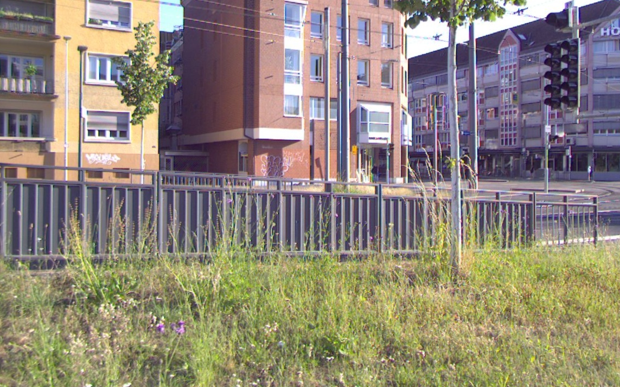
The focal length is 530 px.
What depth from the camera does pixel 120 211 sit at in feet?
17.3

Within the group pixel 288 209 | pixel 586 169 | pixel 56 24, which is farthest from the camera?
pixel 586 169

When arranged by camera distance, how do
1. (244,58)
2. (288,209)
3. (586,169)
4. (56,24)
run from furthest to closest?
(586,169) → (244,58) → (56,24) → (288,209)

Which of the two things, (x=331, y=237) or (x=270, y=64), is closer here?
(x=331, y=237)

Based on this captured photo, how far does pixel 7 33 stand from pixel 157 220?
29.6m

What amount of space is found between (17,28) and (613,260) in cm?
3141

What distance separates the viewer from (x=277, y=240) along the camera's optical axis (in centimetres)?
615

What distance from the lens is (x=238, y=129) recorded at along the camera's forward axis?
38281 millimetres

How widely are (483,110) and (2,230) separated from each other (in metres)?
80.5

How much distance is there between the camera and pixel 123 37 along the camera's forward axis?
32.1m

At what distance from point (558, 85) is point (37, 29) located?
2869 centimetres

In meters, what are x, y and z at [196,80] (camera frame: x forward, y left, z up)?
(46.64, 10.20, 9.71)

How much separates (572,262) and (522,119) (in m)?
71.5

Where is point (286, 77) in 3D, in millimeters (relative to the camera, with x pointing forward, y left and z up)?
(40259, 1842, 8546)

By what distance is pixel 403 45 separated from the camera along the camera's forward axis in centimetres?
4927

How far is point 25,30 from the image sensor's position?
2913 centimetres

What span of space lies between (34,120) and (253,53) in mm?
16471

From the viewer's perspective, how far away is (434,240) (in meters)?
5.76

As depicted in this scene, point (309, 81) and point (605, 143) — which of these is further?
point (605, 143)

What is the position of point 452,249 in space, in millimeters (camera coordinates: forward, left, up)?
(5711, -1481, -548)

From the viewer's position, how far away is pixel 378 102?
145 feet

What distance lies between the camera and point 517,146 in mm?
62112

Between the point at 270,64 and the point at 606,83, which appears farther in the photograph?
the point at 606,83
